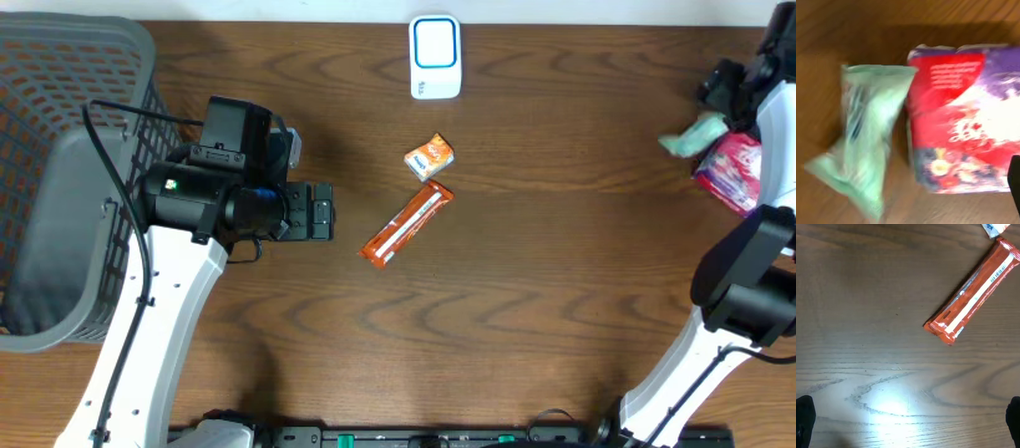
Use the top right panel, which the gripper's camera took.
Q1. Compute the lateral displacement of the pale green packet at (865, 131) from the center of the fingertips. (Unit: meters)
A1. Left by 0.020 meters

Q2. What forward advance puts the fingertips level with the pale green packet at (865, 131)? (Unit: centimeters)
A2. 8.1 centimeters

